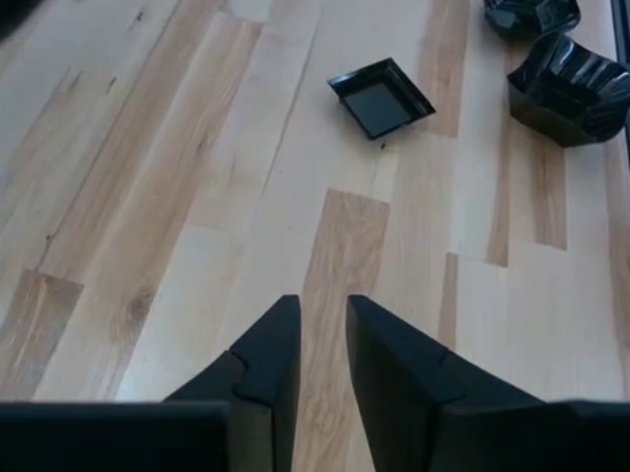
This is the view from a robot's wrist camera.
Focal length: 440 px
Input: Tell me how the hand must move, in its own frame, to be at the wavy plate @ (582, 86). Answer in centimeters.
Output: 22.3cm to the right, 5.4cm up, 26.8cm forward.
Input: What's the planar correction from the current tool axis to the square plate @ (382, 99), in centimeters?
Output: 6.5cm to the right, 4.4cm up.
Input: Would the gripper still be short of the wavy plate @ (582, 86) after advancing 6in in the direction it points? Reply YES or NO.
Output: YES.
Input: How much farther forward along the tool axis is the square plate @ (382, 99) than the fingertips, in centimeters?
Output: 26.8cm.
